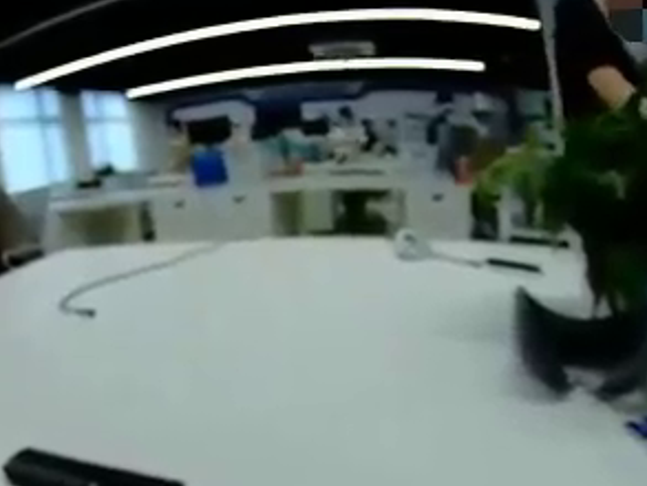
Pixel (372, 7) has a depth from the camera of 413 centimetres.
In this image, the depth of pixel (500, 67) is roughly 435 centimetres.
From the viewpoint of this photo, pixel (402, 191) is 266 centimetres away.
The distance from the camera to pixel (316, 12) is 418 centimetres.
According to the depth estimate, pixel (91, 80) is 442 centimetres from the camera.
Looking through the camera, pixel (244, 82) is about 487 centimetres away.
